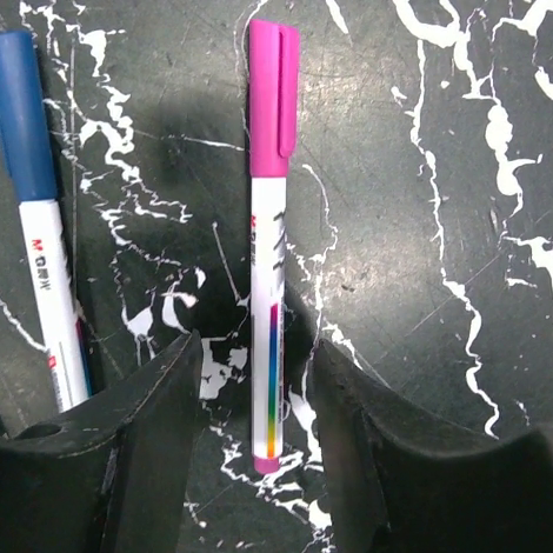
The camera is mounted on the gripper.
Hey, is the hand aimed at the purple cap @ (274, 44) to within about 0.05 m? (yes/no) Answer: no
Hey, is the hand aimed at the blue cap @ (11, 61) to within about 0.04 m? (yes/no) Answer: no
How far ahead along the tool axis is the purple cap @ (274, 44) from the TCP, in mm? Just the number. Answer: 43
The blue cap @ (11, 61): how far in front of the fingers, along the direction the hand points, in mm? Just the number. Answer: 35
